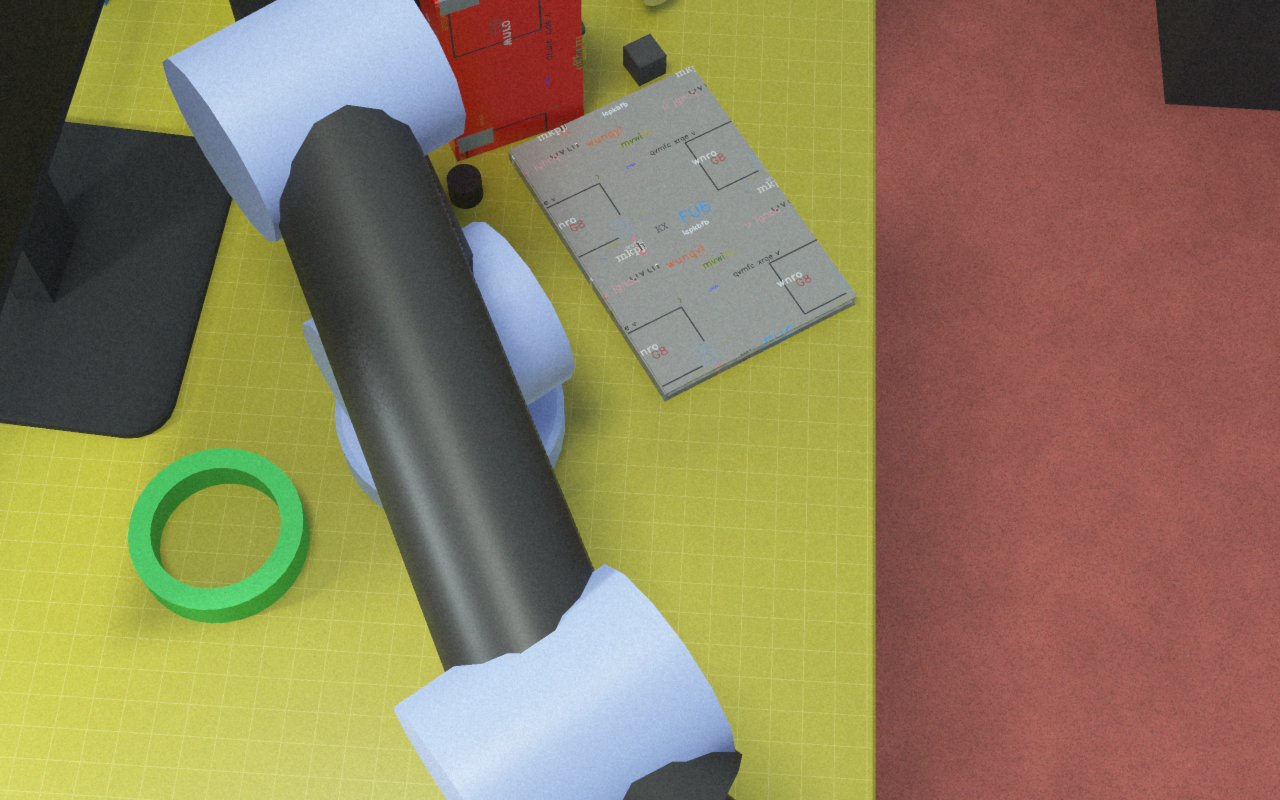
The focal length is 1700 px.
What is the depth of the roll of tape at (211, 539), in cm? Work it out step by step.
True size ~ 10.0 cm
Opposite edges: (141, 578), (297, 493)
Size in pixels = sqrt((297 - 141)**2 + (578 - 493)**2) = 178 px
Depth = focal length * true size / size in pixels = 1700 * 10.0 / 178 = 95.5 cm
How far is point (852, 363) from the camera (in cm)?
107.9
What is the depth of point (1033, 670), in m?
1.833
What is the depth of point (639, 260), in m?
1.097
